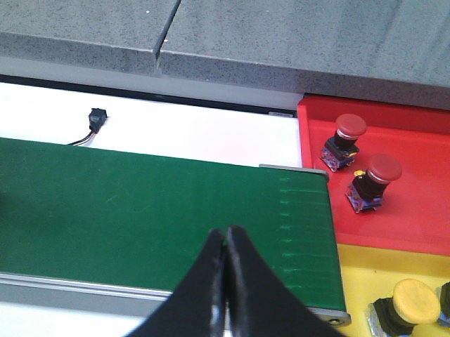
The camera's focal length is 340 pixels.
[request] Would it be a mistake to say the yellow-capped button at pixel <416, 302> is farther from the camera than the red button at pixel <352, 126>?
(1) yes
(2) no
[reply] 1
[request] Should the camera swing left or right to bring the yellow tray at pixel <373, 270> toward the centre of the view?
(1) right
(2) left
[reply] 1
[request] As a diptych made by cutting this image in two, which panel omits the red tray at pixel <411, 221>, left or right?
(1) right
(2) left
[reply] 2
